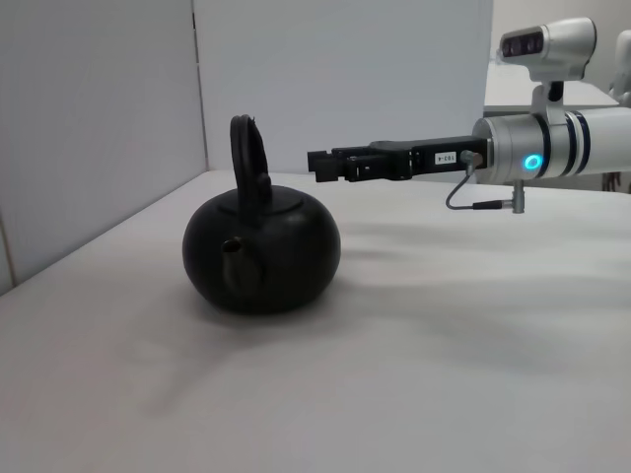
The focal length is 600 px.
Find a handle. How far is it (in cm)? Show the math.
Position in the image: (247, 157)
Edge pixels: (244, 114), (257, 214)
Size in the image = √((257 - 244)² + (214 - 114)²) = 101 px
Physical size ≈ 8.0 cm
Distance = focal length · physical size / size in the image = 600 · 8.0 / 101 = 47.5 cm
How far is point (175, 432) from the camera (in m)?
0.365
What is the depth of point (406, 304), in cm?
50.5
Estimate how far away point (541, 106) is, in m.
0.473
